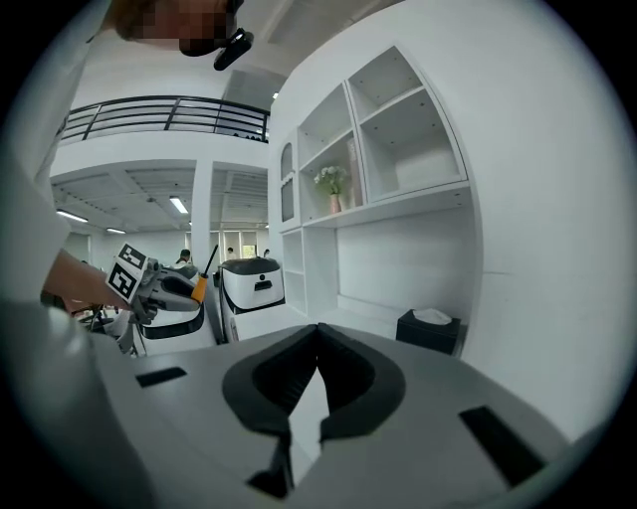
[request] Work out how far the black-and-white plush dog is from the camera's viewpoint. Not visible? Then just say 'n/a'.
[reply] n/a
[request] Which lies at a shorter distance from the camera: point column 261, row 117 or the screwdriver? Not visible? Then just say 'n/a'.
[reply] The screwdriver is nearer.
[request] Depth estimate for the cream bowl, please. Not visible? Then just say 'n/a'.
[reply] n/a
